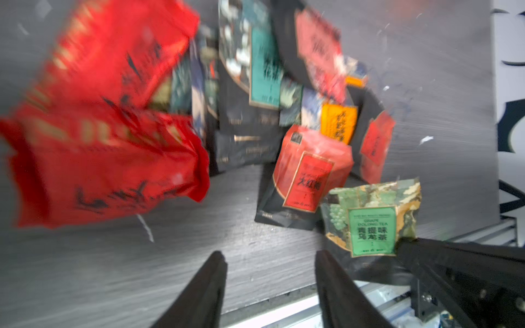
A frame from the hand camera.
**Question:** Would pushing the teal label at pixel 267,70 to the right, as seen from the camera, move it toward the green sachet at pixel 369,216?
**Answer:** Yes.

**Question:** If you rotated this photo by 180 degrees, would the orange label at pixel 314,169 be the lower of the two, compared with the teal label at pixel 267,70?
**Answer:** No.

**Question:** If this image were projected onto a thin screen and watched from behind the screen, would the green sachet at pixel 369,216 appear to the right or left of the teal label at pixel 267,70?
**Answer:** Left.

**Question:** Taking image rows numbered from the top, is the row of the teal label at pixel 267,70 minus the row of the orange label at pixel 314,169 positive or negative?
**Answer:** Negative.

